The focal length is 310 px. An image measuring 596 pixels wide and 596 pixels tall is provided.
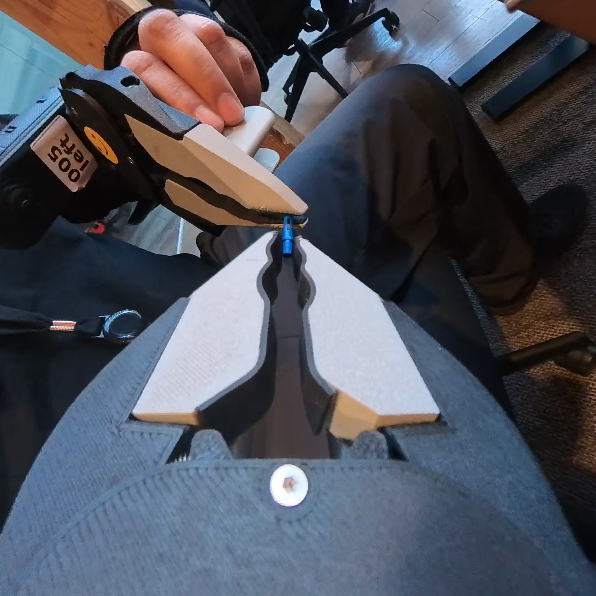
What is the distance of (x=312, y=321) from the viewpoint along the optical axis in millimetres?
91

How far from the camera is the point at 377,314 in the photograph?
0.092 m

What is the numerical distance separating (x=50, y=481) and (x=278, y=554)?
0.134 ft

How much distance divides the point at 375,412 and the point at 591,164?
881 millimetres

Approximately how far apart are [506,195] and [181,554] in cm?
54.8

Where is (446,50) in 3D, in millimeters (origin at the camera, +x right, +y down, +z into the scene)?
(506, -847, 1006)

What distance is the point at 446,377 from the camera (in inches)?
2.97

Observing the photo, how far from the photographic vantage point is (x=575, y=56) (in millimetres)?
690

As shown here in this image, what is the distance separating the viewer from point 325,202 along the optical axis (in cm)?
33.6

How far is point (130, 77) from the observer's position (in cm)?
13.6

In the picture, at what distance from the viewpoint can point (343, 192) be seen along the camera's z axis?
1.088 ft

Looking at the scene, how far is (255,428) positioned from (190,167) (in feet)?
0.690

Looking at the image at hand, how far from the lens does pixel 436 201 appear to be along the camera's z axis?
0.357m

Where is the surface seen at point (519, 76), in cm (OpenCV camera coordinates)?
(56.7, -57.0, 76.9)

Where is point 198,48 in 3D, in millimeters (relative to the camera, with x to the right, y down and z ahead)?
(-54, -137, 157)

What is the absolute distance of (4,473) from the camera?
0.192 meters
